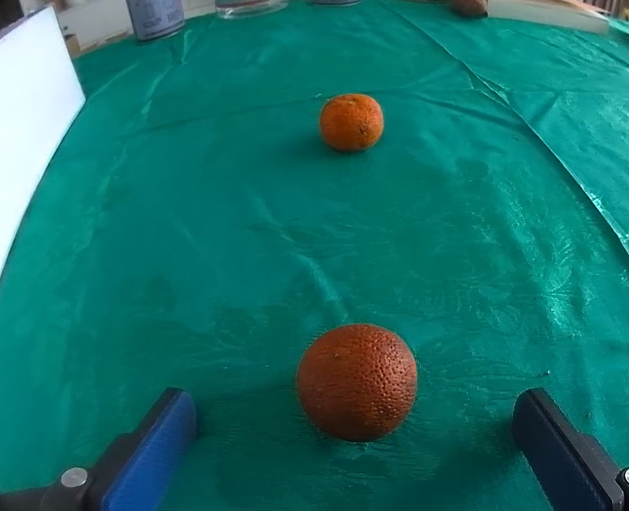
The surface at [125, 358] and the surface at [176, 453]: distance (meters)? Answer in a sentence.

That's roughly 0.046m.

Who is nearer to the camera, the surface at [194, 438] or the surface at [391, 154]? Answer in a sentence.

Pretty sure it's the surface at [194, 438].

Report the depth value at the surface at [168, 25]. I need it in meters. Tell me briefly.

Maybe 0.377m.

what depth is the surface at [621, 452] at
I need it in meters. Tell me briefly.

0.085m.

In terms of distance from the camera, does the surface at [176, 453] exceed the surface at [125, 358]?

Nope

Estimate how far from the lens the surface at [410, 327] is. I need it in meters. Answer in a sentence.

I'd say 0.126m.

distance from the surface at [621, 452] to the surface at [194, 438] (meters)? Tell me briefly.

Straight line: 0.136m.

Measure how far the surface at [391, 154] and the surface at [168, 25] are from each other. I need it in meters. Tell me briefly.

0.352m

